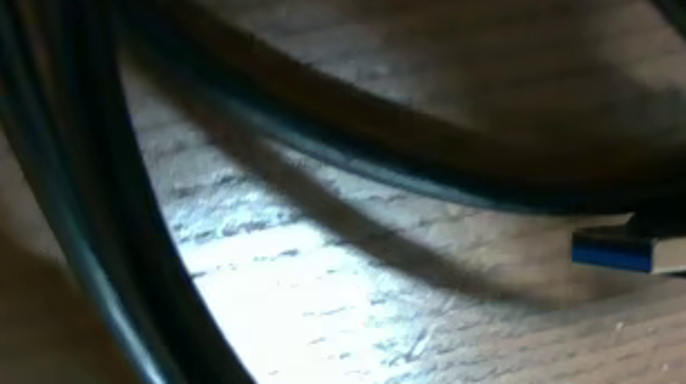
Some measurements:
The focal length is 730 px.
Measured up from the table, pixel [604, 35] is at 0 inches.
